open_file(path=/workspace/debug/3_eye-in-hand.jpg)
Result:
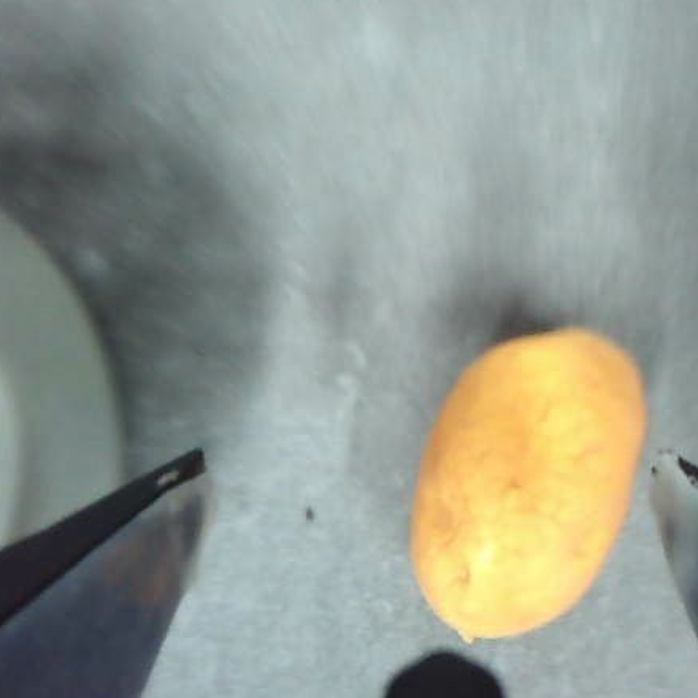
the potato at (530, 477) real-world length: 8.6 centimeters
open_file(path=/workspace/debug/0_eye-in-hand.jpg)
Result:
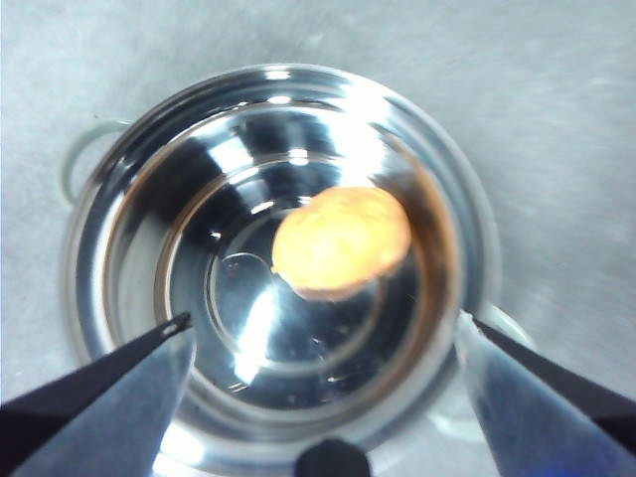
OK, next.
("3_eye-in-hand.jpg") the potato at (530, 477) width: 5.8 centimeters
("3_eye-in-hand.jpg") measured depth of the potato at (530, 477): 18.3 centimeters
